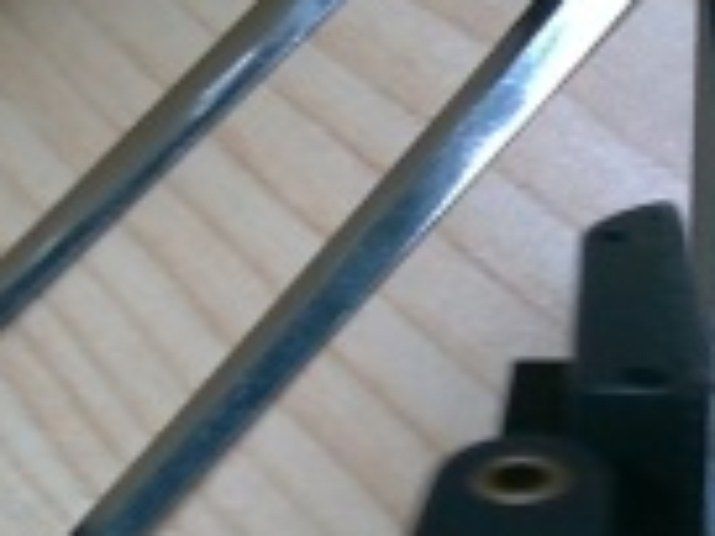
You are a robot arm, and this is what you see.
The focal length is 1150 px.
Question: Which one is more in the foreground, pixel <680, 349> or pixel <570, 286>?
Answer: Pixel <680, 349>

Question: Less than 9 cm between the lens and pixel <65, 254>? (Y/N)
Answer: N

Question: Can you tell if pixel <65, 228> is more than 6 cm away from the camera? (Y/N)
Answer: Y

Question: So is pixel <134, 275> further from the camera than 30 cm, would you say? (Y/N)
Answer: N

Question: Work out how far pixel <223, 470> is from the camera's viewpoint. Use cm.
Answer: Around 11.9 cm

Question: how far pixel <65, 228> from pixel <554, 254>
Use cm.
Answer: Around 5.5 cm

Question: Depth of pixel <554, 254> from the viewer? Use cm.
Answer: Around 11.9 cm

